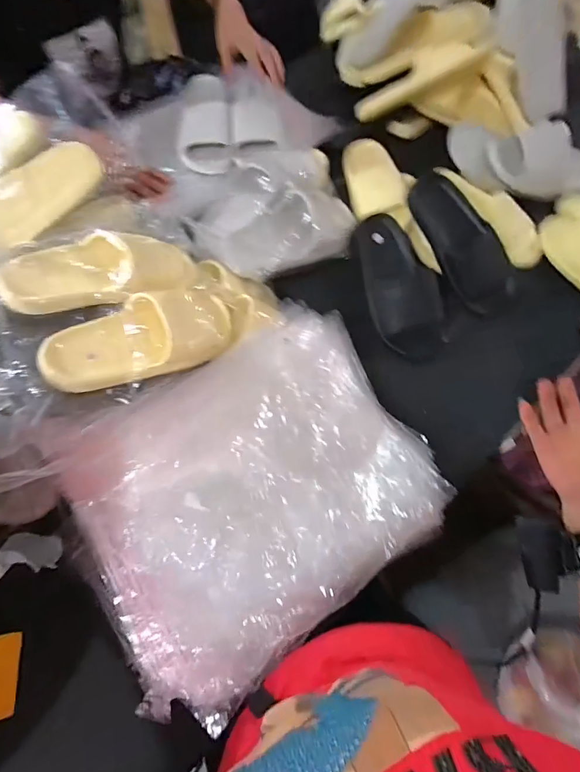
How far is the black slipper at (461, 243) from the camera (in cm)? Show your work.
Edge pixels: (428, 172), (500, 310)
True size parallel to the image plane ≈ 28.3 cm
Size in the image = √((500 − 428)² + (310 − 172)²) = 156 px
Focal length ≈ 410 px
Distance = focal length × true size ÷ size in the image = 410 × 28.3 ÷ 156 = 74.4 cm
